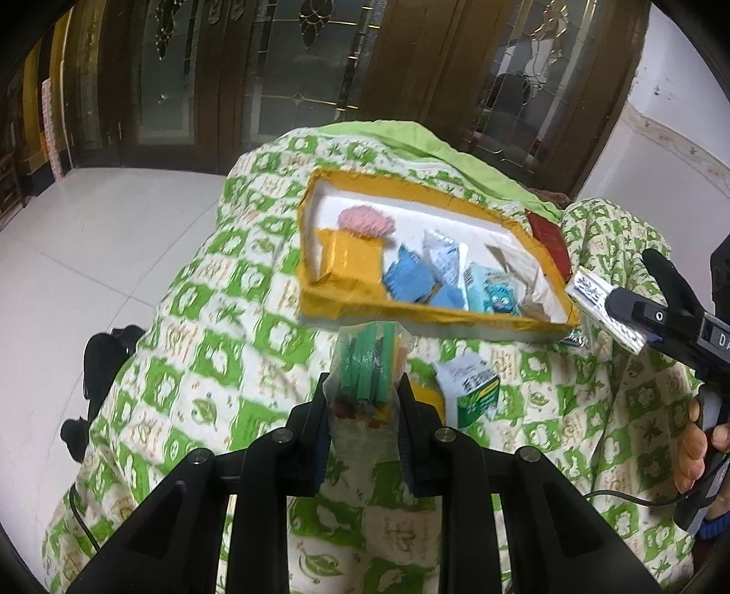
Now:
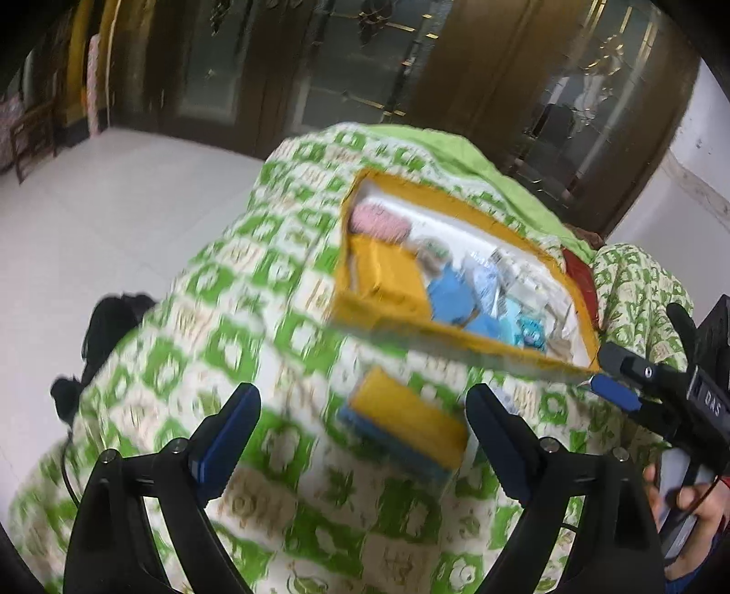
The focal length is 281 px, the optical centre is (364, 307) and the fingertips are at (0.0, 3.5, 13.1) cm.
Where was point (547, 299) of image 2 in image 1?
[513, 265]
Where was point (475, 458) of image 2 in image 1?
[458, 421]
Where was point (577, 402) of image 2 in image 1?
[561, 358]
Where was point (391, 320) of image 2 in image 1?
[353, 306]
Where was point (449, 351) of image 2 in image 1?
[417, 327]
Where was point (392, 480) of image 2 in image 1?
[381, 453]
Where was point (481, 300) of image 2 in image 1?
[444, 275]
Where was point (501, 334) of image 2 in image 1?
[468, 304]
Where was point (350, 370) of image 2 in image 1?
[326, 358]
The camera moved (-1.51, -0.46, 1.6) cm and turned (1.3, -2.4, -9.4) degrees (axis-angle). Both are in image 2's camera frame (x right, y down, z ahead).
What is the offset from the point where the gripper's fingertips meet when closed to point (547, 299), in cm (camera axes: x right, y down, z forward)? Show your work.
Same point in image 1: (513, 265)
Lens distortion: too large to triangulate
Depth by eye ~ 25.4 cm
Right of the camera ~ 19.6 cm
Down from the camera ~ -0.9 cm
From the fingertips = (right, down, depth) - fingertips = (19.6, -0.9, 25.4) - (0.0, 3.5, 13.1) = (19.6, -4.4, 12.3) cm
Would closing now pinch that exact spot? no
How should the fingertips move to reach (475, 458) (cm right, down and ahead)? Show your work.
Same point in image 1: (458, 421)
Lens distortion: too large to triangulate
Depth by eye ~ 16.9 cm
Right of the camera ~ 8.0 cm
Down from the camera ~ 10.8 cm
From the fingertips = (right, down, depth) - fingertips = (8.0, 10.8, 16.9) - (0.0, 3.5, 13.1) = (8.0, 7.3, 3.8) cm
Would closing now pinch that exact spot? no
